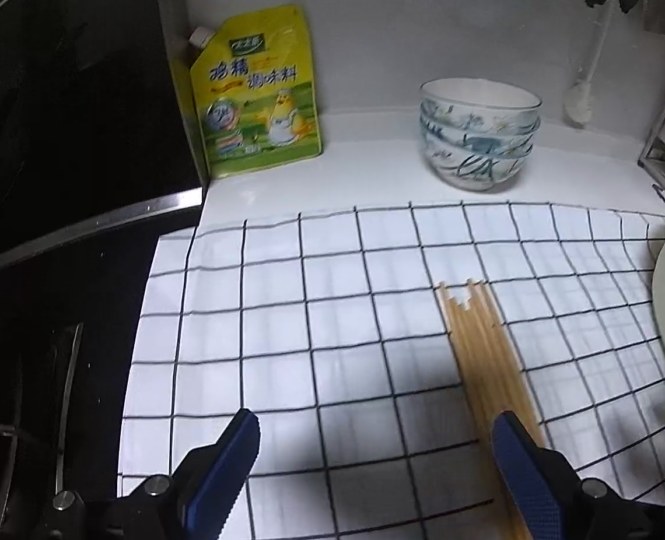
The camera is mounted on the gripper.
**Tell me how far into the scene the stacked bowls at x=479, y=133 sits, measured from the camera.**
0.275 m

**From the camera, how far is the seasoning pouch at x=255, y=93?**
0.340 m

**Not the pixel distance, the real one: how far is pixel x=320, y=484 from the stacked bowls at x=479, y=133?**
0.293 m

**I want to know how far pixel x=507, y=73 is from the camera.**
0.359 m

**Which sits in front relative to the camera, pixel x=658, y=240 or pixel x=284, y=309?**
pixel x=284, y=309

**Give the depth of pixel x=130, y=62 relative to the camera.**
0.237 m

